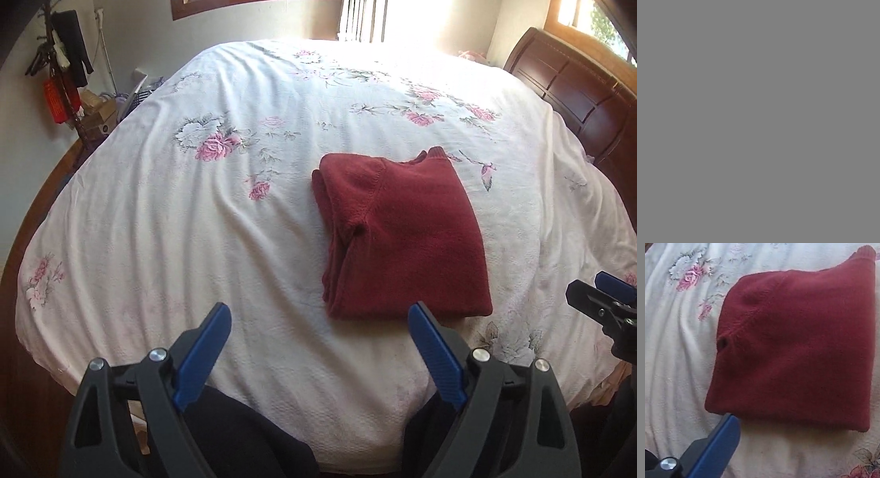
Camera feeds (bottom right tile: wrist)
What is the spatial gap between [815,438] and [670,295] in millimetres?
577

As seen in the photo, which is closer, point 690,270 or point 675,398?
point 675,398

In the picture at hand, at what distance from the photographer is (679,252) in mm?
825

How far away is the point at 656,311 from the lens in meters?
0.631

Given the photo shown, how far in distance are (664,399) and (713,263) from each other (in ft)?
1.406

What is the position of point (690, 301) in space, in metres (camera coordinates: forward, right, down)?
(0.597, -0.199, -0.149)

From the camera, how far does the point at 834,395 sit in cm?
29.1

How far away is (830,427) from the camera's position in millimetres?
293

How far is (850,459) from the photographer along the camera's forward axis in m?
0.269

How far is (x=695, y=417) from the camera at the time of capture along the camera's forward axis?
1.398ft

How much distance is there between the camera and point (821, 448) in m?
0.295

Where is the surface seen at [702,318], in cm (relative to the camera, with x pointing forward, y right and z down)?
(54.5, -14.8, -9.7)

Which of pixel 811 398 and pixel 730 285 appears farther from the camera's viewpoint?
pixel 730 285

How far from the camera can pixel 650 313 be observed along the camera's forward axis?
63.9 cm

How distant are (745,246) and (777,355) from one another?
1.606 ft

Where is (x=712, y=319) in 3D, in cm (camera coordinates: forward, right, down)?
(53.0, -12.0, -9.1)

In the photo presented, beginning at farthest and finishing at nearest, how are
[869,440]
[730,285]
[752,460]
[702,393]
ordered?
[730,285] → [702,393] → [752,460] → [869,440]

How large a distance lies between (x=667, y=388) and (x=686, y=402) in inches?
2.69

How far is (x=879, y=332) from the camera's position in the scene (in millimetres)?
335

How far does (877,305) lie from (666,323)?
503 millimetres

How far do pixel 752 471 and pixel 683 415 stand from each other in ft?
0.603

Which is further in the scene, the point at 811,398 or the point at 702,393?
the point at 702,393

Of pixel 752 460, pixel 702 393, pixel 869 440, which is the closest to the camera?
pixel 869 440
